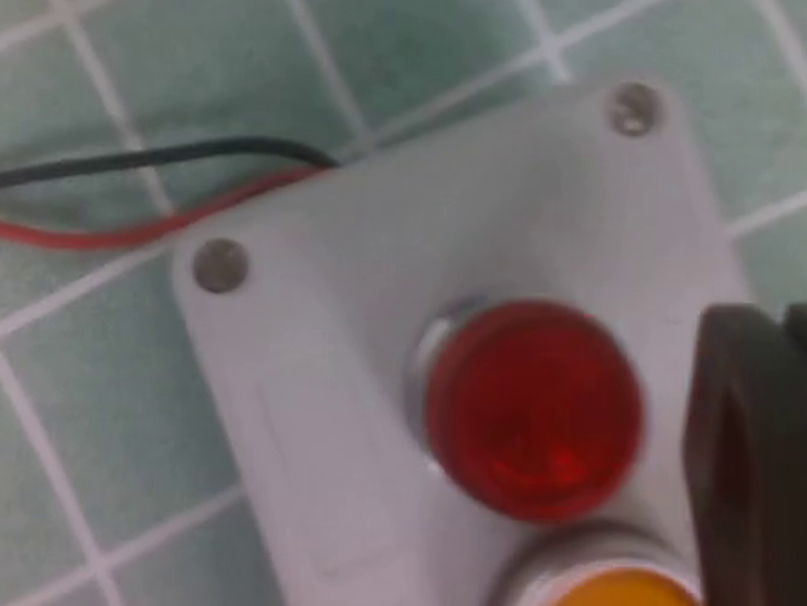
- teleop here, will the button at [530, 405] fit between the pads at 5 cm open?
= yes
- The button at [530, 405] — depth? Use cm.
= 12.7
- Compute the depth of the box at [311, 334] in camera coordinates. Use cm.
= 14.2
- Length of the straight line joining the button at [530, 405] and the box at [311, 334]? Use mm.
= 30
